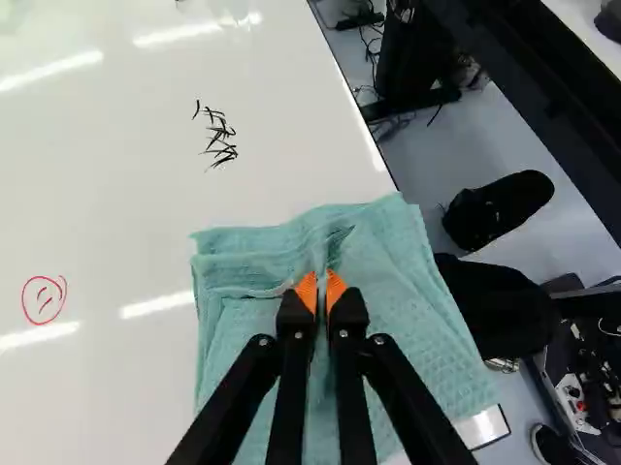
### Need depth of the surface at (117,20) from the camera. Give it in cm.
34.3 centimetres from the camera.

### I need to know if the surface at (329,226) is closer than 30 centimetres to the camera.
Yes

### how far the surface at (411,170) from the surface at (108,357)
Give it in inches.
About 49.3 inches.

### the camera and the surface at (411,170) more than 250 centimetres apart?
No

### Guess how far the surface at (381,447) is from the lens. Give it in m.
The camera is 0.158 metres from the surface at (381,447).

